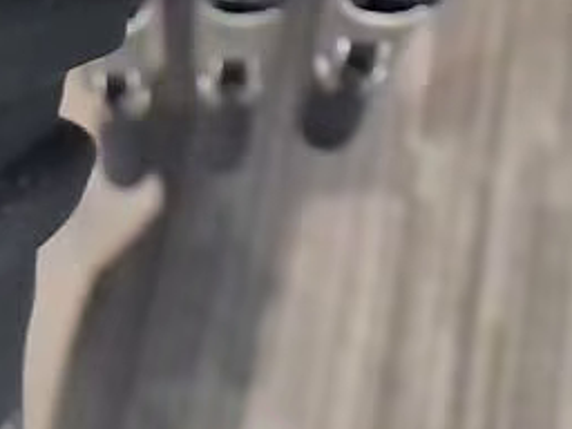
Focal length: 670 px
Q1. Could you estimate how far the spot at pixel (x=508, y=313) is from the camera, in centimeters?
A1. 56.9

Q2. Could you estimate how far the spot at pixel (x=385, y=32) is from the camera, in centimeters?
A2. 13.7

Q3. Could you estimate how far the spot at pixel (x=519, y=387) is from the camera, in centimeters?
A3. 55.3

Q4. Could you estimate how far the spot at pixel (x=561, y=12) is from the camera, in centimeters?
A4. 64.1

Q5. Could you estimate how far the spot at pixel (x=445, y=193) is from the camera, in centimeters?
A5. 60.3

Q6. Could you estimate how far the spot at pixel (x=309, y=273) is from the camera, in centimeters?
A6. 59.2

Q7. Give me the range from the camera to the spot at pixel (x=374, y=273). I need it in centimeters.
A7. 58.7

